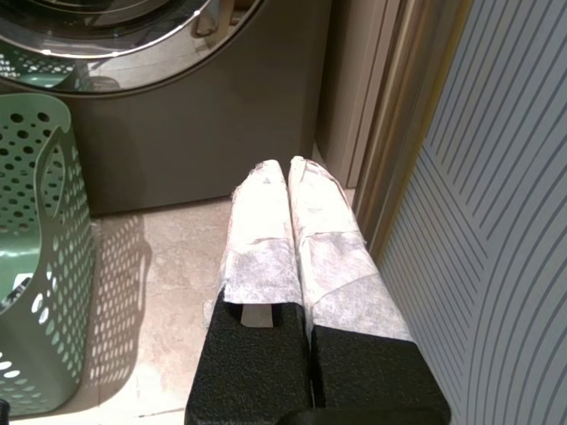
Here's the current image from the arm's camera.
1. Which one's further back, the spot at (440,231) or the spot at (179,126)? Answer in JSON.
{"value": "spot at (179,126)"}
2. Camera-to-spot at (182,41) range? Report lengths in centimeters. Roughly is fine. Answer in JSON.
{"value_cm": 66}
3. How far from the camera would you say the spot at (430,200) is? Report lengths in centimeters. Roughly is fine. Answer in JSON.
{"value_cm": 46}
